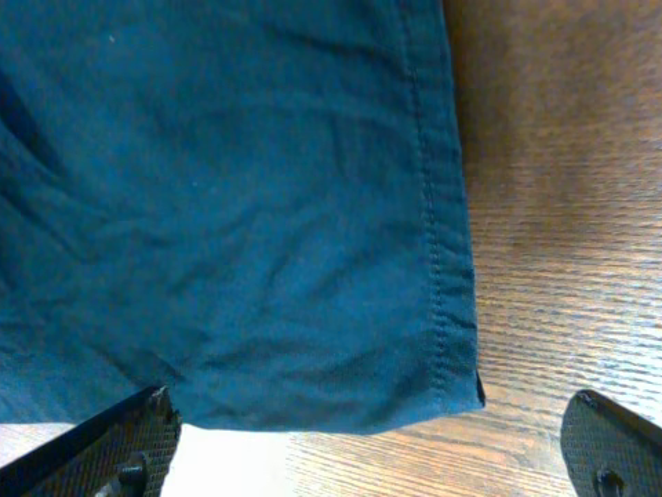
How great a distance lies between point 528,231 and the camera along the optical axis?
12.7cm

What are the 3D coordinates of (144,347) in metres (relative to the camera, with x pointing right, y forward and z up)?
(-0.087, 0.219, -0.047)

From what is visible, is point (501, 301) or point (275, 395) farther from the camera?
point (275, 395)

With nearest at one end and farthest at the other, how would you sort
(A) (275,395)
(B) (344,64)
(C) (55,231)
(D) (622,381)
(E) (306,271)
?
1. (D) (622,381)
2. (B) (344,64)
3. (E) (306,271)
4. (A) (275,395)
5. (C) (55,231)

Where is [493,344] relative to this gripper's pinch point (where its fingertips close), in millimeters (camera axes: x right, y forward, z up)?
(44, 45, 4)

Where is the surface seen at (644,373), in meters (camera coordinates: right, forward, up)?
(0.089, 0.119, -0.035)

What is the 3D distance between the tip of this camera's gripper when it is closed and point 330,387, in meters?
0.080

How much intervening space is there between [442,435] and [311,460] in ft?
0.206

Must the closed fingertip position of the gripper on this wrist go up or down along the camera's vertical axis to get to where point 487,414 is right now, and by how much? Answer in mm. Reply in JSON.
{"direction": "down", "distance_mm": 21}

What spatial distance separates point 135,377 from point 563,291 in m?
0.199

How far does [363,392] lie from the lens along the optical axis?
16.5 centimetres

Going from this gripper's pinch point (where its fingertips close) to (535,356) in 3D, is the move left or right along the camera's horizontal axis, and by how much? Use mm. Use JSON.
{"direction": "right", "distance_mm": 55}

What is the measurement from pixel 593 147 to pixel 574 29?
0.031m

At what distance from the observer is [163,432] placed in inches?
3.68

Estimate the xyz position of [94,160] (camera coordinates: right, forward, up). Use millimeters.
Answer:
(-103, 205, 38)

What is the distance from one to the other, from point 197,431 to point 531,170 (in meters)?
0.192

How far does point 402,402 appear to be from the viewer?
15.8 cm

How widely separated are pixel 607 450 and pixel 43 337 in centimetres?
27.5

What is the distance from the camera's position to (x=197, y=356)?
7.97 inches

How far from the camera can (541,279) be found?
0.128 m

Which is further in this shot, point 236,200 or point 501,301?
point 236,200

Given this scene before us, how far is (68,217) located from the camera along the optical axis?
0.223 m

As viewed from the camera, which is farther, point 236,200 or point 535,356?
point 236,200

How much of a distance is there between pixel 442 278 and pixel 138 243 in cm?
13.6

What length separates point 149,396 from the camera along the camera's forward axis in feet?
0.292

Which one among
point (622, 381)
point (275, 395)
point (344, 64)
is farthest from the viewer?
point (275, 395)

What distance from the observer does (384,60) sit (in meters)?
0.136
